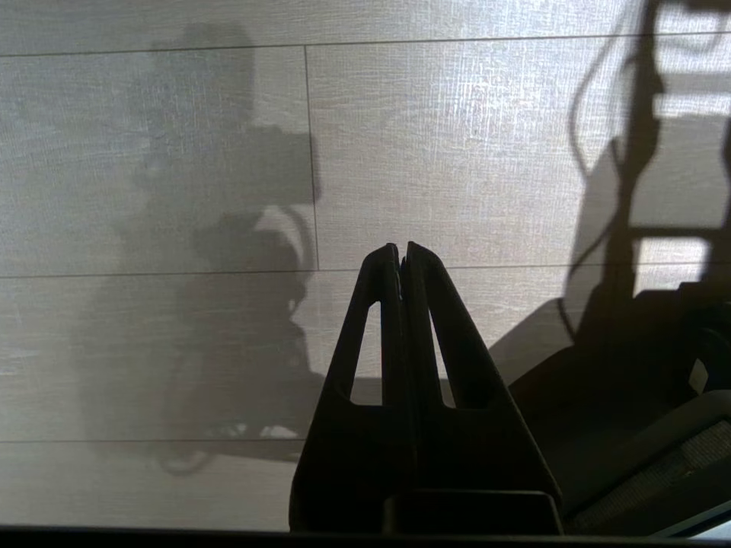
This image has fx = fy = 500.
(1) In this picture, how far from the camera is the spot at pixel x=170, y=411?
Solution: 52.6 cm
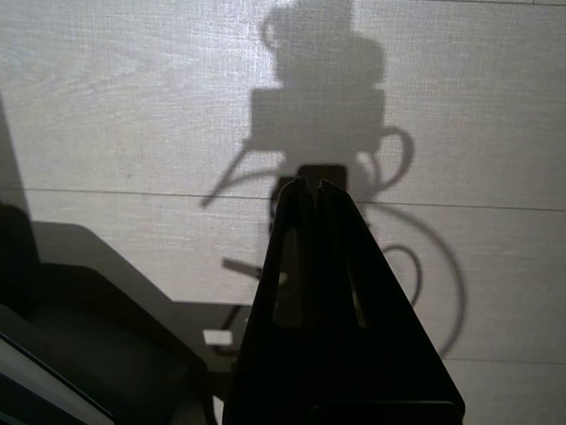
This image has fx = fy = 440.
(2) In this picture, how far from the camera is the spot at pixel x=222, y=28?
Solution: 39.5 cm
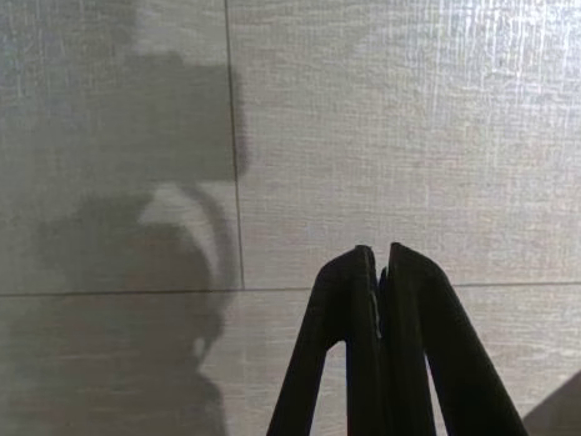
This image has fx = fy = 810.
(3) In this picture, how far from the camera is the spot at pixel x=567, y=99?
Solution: 42.9 cm
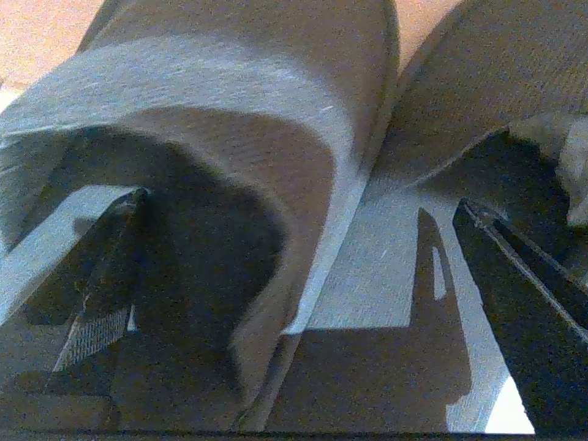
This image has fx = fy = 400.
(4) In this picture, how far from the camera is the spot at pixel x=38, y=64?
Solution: 14.3 cm
